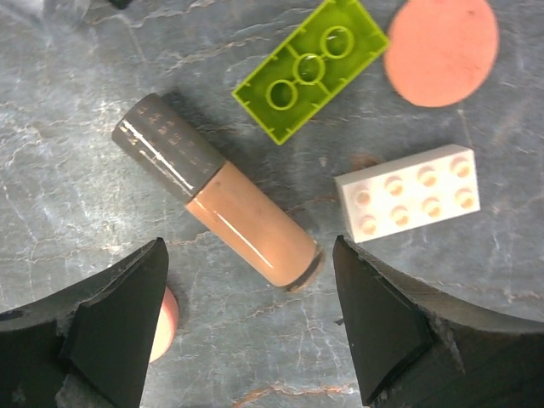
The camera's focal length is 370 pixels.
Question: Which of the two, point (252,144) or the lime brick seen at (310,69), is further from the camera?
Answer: Point (252,144).

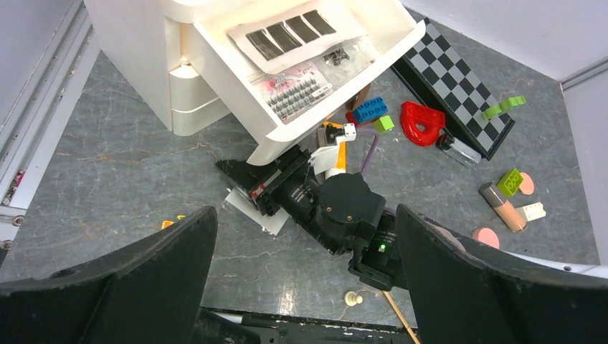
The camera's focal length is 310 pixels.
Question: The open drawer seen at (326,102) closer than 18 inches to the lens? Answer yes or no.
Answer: Yes.

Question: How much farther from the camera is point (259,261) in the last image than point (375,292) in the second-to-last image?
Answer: 13.5 inches.

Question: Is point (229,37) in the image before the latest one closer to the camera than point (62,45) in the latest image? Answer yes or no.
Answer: Yes.

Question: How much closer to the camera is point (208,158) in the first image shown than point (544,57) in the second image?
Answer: 27.5 inches.

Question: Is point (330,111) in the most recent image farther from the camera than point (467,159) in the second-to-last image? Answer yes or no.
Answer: Yes.

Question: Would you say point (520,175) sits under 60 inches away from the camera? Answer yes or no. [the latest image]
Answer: Yes.

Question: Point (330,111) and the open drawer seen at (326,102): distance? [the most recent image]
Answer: Approximately 0.4 inches.

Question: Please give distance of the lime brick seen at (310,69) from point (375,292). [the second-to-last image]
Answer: Approximately 4.1 inches.

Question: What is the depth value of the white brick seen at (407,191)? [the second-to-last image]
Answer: Approximately 7.1 inches.

